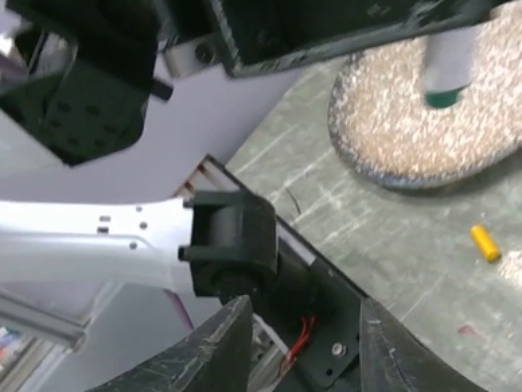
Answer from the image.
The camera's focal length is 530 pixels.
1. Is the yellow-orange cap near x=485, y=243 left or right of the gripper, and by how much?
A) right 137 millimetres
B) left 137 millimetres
A) right 137 millimetres
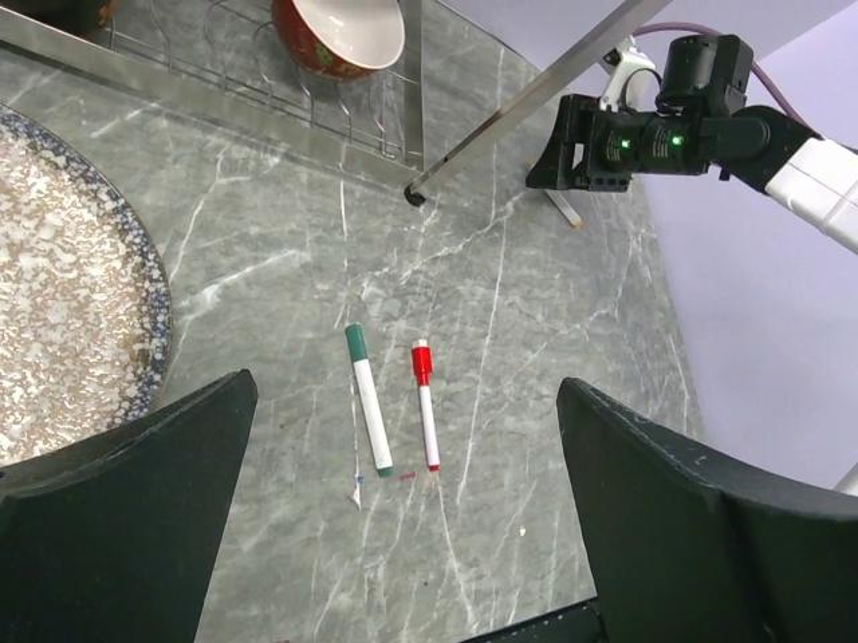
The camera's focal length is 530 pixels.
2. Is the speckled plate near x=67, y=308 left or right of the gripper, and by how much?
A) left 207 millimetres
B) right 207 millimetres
A) left 207 millimetres
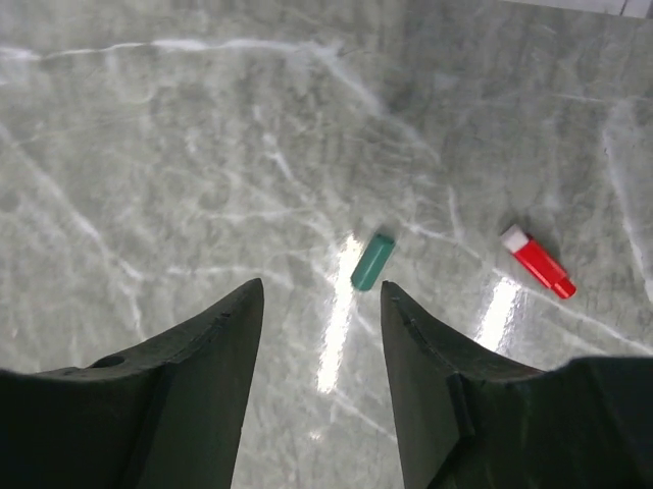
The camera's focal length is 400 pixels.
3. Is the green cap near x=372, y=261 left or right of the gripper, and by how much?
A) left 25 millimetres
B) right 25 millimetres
B) right 25 millimetres
